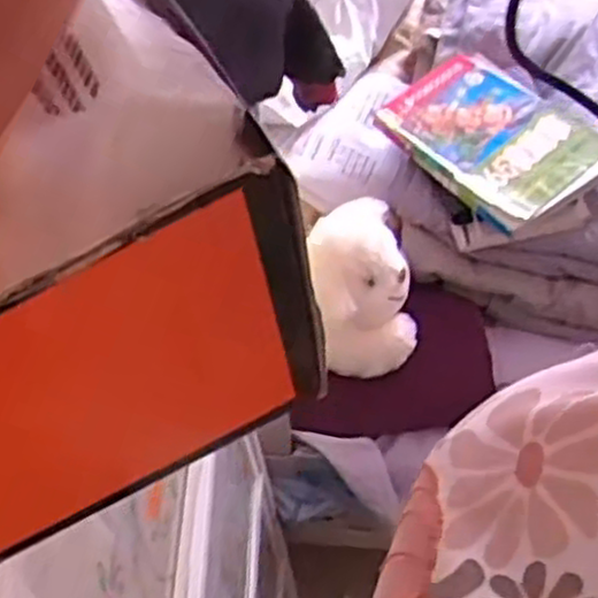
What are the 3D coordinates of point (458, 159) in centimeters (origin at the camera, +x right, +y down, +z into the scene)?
(17.3, -15.1, 92.6)

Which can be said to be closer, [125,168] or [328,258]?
[125,168]

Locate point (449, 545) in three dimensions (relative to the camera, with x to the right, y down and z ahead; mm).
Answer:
(50, 82, 279)

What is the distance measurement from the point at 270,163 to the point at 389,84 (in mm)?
907

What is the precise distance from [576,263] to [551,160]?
0.117 m

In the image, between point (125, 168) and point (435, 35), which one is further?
point (435, 35)

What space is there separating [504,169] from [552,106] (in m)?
0.102

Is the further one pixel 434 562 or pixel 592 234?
pixel 592 234

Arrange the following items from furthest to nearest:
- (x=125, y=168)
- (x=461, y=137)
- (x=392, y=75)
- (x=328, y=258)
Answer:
(x=392, y=75)
(x=461, y=137)
(x=328, y=258)
(x=125, y=168)

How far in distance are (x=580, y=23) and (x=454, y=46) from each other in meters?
0.153

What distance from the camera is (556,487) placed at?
0.886 ft

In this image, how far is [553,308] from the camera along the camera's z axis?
95.4 centimetres

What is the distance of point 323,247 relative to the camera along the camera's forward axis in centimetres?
84.9

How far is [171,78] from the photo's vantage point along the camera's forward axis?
181mm

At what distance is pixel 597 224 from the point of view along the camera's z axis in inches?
35.84

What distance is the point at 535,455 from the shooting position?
0.280 meters

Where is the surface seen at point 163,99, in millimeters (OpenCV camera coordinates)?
(-28, -41, 177)

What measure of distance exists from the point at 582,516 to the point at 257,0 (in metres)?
0.332

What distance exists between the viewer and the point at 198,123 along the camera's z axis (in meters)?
0.180

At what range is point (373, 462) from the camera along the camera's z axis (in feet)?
2.981

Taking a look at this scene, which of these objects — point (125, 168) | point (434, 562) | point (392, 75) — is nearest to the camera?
point (125, 168)

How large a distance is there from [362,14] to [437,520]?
946 millimetres

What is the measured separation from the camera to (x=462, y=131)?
95.2cm
